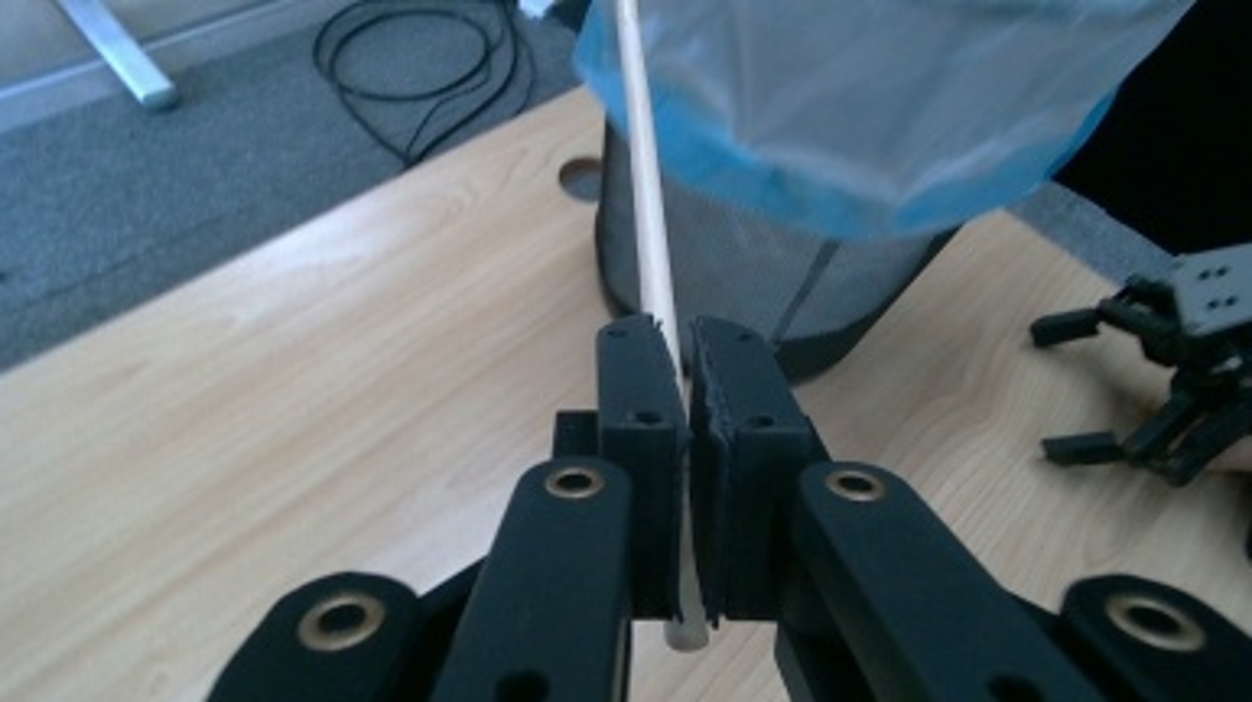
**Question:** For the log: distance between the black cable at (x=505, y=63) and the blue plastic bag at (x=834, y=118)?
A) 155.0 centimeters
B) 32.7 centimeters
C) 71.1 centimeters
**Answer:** A)

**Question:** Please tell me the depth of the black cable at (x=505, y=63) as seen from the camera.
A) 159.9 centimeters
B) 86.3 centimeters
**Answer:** A)

